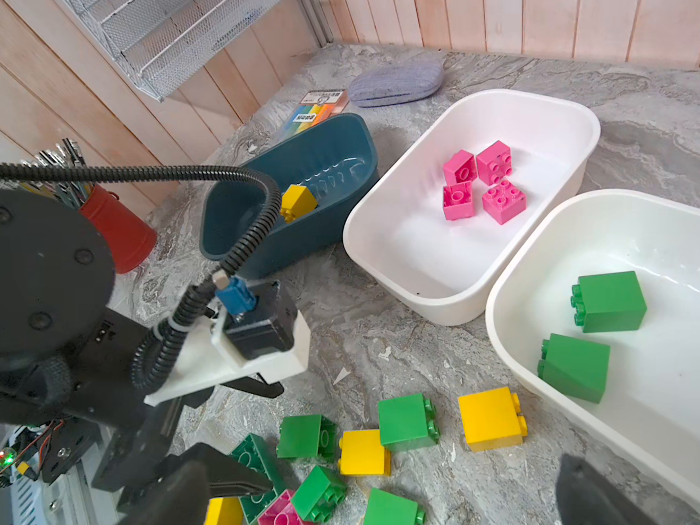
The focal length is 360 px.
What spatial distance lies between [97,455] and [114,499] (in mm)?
65

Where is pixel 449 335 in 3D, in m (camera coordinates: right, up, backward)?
(0.094, -0.064, -0.324)

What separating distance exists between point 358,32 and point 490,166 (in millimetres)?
560

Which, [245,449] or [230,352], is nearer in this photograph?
[230,352]

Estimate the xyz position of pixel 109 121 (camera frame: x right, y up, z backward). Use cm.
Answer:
(-43.5, 23.9, -69.6)

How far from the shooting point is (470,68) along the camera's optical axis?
0.54 m

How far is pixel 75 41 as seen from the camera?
0.63 meters

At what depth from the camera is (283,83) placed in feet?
2.84

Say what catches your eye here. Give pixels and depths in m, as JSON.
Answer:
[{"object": "dark teal-blue rounded plastic tub", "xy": [332, 146], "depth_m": 0.520}, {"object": "white plastic tub", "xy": [665, 213], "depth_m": 0.243}]

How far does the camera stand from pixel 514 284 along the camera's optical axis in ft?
0.87

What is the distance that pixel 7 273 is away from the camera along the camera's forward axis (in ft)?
0.45

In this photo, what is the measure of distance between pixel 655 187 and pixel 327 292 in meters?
0.35

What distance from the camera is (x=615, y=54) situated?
45.3 centimetres

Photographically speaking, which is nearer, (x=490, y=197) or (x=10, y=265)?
(x=10, y=265)

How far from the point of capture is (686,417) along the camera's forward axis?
0.22 m

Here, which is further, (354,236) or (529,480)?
(354,236)

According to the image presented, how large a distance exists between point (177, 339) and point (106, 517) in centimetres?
32.9

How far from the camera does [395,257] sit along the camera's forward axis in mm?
397
